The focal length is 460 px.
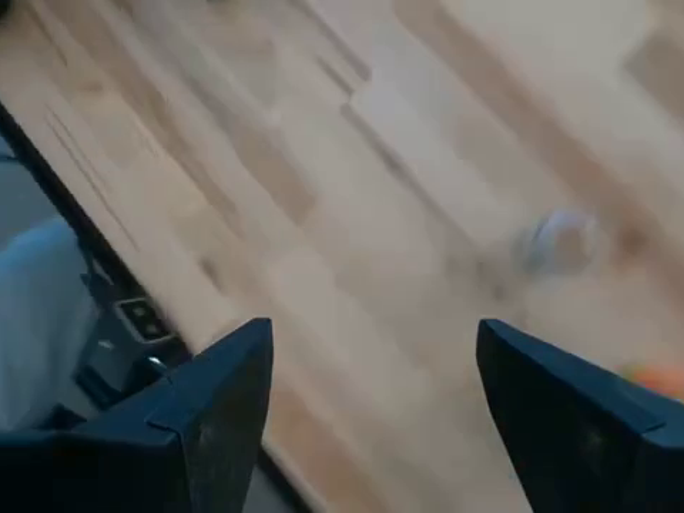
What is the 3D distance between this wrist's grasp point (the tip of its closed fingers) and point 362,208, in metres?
0.28

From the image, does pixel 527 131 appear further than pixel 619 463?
Yes

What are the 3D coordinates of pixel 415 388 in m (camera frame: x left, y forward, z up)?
(-0.058, 0.368, -0.105)

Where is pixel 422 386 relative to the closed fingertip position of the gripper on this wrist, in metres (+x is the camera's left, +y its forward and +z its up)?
(-0.055, 0.258, -0.085)

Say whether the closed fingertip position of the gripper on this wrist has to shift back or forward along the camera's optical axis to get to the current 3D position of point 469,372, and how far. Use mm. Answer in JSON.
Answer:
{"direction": "forward", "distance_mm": 252}

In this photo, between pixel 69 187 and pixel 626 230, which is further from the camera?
pixel 69 187

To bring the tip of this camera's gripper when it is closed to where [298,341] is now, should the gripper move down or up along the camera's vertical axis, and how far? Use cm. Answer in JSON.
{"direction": "down", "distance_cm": 5.2}

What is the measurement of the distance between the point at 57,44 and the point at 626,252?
53.2 cm

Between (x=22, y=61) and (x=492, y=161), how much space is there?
452 mm

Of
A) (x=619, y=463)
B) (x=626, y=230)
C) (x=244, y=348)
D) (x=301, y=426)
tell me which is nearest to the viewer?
(x=619, y=463)

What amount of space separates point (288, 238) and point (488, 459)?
23.6cm

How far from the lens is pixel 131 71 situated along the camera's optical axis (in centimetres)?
42.0

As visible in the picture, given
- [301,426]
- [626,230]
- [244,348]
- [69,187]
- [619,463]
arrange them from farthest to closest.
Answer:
[69,187] → [301,426] → [626,230] → [244,348] → [619,463]

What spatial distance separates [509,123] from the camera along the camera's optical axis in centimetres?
36.1

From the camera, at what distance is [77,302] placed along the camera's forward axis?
0.40m

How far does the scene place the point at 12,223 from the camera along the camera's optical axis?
44.0cm

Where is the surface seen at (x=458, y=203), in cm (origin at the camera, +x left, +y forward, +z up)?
(-9.1, 36.6, 4.2)

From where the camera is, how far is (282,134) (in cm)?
39.3

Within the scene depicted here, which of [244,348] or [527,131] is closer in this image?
[244,348]

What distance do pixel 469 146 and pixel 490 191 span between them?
0.04 m

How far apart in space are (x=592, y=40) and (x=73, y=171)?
0.46 m

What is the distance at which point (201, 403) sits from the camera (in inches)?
2.57

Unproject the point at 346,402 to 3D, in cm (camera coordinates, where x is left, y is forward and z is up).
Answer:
(-0.4, 37.7, -12.0)

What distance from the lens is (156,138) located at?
1.357ft

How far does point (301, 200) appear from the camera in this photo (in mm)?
388

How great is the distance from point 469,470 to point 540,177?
234mm

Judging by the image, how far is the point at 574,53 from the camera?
35.4 cm
